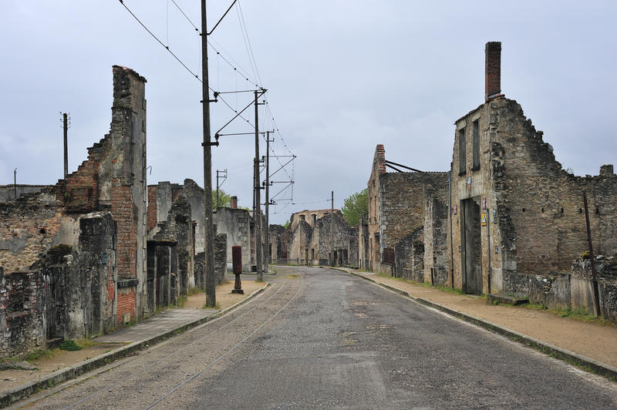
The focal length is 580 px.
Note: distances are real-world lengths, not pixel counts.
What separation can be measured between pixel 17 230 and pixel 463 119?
16494 mm

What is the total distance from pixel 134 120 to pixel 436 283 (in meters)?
17.2

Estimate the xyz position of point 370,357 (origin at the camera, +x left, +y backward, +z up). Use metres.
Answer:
(-0.98, -9.07, -2.39)

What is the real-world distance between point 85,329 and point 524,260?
46.5 ft

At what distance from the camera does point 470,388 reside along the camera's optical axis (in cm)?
691

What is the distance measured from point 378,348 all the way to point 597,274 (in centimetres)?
622

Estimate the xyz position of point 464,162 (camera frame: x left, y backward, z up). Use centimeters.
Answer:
(-627, -2319, 172)

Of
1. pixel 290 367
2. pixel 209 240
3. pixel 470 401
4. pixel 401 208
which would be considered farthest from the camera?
pixel 401 208

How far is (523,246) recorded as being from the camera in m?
19.5

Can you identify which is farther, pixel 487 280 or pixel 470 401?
pixel 487 280

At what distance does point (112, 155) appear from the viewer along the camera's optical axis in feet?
48.4

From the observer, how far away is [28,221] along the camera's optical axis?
14.4 meters

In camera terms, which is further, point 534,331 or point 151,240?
point 151,240

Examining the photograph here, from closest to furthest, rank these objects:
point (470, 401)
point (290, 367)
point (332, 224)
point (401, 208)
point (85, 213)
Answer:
point (470, 401), point (290, 367), point (85, 213), point (401, 208), point (332, 224)

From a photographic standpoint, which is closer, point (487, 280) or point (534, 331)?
point (534, 331)

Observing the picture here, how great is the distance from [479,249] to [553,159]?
4762mm

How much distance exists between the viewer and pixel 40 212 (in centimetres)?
1431

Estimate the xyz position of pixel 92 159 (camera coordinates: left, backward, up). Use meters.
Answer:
(5.57, -14.86, 1.18)

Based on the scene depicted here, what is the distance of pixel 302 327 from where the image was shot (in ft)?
43.8

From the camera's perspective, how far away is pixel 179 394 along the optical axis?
6.97 metres

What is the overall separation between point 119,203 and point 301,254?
63.5 metres

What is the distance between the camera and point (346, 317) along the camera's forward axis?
49.6 feet

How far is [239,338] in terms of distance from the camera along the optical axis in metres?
12.0
